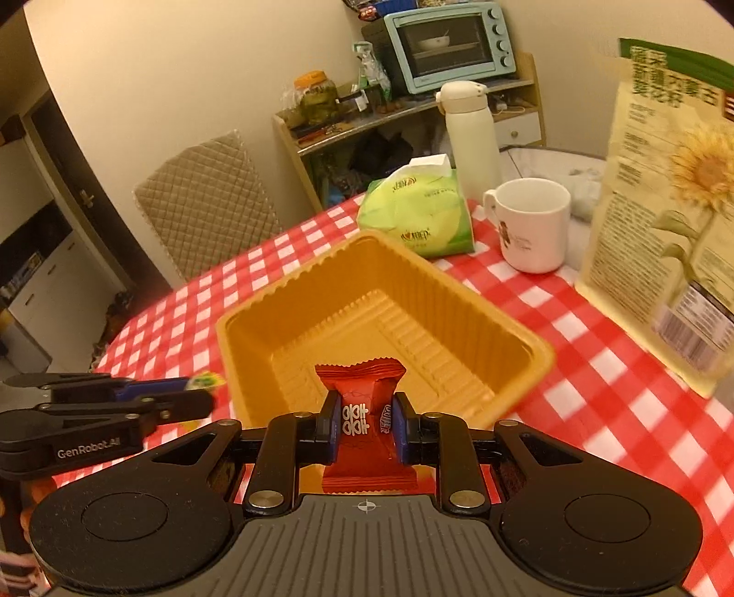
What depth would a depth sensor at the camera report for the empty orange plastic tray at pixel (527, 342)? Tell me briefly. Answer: 21.7 cm or so.
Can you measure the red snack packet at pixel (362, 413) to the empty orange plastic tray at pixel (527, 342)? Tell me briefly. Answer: Looks like 14.5 cm.
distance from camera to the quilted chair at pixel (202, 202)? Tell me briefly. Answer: 103.8 cm, roughly.
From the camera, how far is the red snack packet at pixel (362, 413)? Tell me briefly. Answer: 12.8 cm or so.
